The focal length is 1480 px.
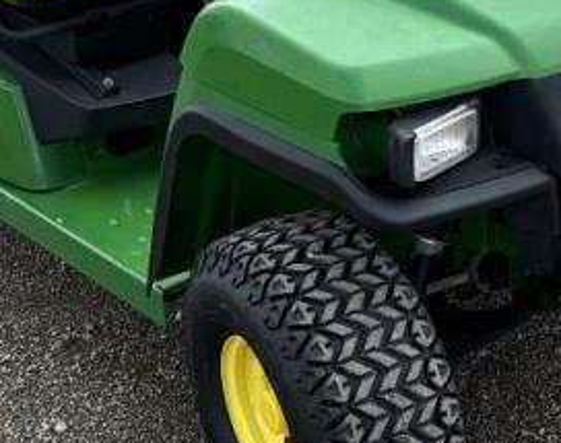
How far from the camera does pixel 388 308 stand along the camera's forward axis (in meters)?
2.35

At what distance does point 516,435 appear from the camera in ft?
9.70

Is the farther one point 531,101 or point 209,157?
point 209,157

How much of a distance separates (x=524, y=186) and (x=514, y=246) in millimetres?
248

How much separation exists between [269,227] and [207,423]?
1.41 ft

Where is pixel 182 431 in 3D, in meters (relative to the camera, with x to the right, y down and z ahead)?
(-0.20, 0.42, 3.02)

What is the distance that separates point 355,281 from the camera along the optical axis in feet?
7.77

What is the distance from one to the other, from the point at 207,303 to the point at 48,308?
3.49ft

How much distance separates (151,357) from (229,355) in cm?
67

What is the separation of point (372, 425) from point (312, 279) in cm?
25

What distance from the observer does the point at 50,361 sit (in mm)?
3283

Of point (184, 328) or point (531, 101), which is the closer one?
point (531, 101)

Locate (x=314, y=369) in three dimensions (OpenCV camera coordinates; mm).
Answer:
(52, 228, 2303)

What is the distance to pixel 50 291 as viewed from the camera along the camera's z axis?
3.56 m

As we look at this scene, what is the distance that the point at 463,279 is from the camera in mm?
2718

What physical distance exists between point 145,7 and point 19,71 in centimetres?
32

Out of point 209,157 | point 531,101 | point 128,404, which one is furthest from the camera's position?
point 128,404

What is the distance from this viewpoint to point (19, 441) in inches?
119

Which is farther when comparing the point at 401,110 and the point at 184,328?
the point at 184,328

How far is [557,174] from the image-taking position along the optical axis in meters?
2.23

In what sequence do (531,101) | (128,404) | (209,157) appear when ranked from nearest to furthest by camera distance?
1. (531,101)
2. (209,157)
3. (128,404)

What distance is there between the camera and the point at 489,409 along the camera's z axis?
303 centimetres

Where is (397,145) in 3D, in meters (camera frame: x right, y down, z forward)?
(0.17, -0.11, 2.17)
